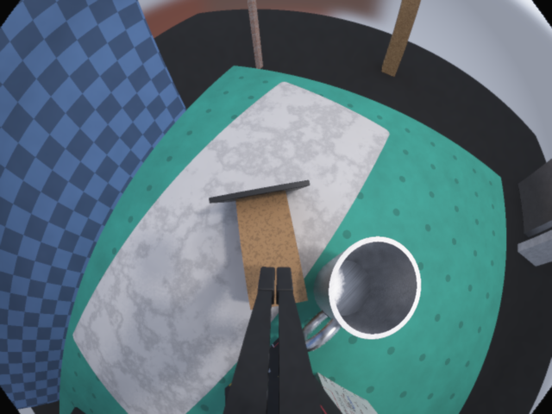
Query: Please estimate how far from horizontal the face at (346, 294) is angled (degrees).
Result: 0°
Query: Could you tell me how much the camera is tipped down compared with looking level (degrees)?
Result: 68°
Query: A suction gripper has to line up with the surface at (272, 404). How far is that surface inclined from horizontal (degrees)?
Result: 70°
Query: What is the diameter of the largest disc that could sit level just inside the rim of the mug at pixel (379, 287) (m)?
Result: 0.07 meters
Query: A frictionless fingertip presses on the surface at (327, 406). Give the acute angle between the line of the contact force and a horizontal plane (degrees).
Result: 0°
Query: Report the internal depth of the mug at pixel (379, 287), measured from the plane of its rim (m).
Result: 0.09 meters
